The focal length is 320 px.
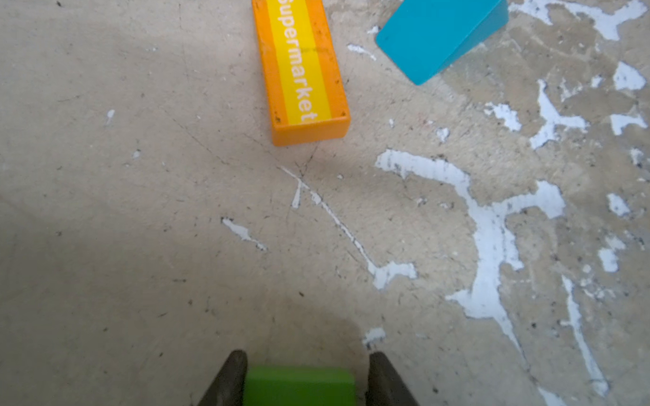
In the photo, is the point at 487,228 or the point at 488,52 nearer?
the point at 487,228

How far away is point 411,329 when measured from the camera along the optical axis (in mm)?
108

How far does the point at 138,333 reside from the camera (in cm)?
9.9

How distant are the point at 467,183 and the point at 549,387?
0.067 m

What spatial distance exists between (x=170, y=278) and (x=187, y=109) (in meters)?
0.061

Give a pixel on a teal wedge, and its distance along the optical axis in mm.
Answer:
(441, 16), 125 mm

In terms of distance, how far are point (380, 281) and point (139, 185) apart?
0.092 m

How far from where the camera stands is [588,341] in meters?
0.113

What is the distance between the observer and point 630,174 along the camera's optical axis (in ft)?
0.437

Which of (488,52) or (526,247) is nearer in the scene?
(526,247)

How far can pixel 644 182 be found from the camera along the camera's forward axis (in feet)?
0.435

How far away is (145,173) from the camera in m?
0.114

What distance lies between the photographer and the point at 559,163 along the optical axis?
132mm

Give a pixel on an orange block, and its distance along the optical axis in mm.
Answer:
(301, 68), 115 mm

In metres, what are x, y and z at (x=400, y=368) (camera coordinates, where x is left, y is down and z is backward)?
(-0.024, 0.049, -0.105)

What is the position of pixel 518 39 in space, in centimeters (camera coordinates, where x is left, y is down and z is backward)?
(-8.8, -7.0, -14.8)

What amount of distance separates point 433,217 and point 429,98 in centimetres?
4.8

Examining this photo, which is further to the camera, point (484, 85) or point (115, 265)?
point (484, 85)

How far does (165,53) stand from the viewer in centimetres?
12.9
